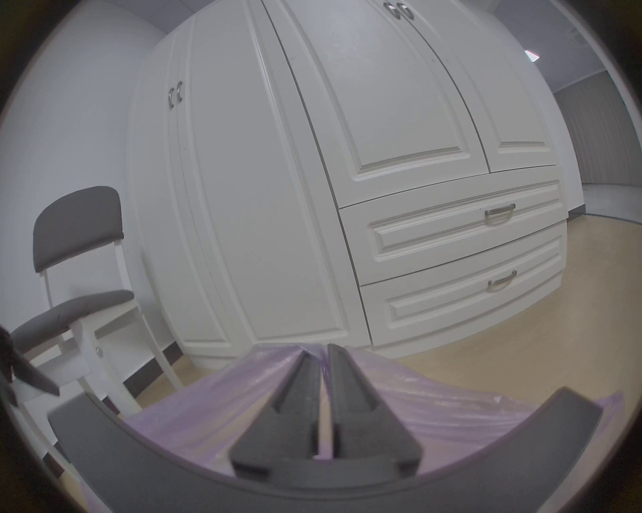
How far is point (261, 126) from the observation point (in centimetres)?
35.2

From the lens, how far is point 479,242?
1.082 feet

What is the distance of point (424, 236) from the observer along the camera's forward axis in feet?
1.153

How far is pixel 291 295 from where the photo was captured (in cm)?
43.5

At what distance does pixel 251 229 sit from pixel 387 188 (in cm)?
33.2

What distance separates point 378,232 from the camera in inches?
14.43

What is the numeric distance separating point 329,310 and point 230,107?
0.612 meters

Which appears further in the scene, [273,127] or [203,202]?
[203,202]

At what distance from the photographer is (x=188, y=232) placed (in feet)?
1.458

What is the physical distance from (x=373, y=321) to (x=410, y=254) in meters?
0.187

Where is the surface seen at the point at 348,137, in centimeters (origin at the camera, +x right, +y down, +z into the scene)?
(6.0, -26.4, 33.5)

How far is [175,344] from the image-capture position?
0.691 meters

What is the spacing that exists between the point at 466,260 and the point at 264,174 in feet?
1.740

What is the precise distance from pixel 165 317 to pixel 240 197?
62.2cm

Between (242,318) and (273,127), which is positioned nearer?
(273,127)

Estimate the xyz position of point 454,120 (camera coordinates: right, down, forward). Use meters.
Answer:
(0.320, -0.328, 0.282)

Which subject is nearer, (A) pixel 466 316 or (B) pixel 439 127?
(B) pixel 439 127

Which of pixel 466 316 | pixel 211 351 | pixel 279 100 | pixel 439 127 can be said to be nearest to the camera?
pixel 439 127

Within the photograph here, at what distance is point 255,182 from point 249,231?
0.122 meters

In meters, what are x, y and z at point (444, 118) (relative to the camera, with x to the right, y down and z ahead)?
(0.293, -0.329, 0.286)

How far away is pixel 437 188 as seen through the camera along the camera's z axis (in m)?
0.323

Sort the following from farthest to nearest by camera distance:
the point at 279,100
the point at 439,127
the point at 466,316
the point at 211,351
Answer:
the point at 211,351 → the point at 466,316 → the point at 279,100 → the point at 439,127

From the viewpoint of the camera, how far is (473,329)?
387 mm
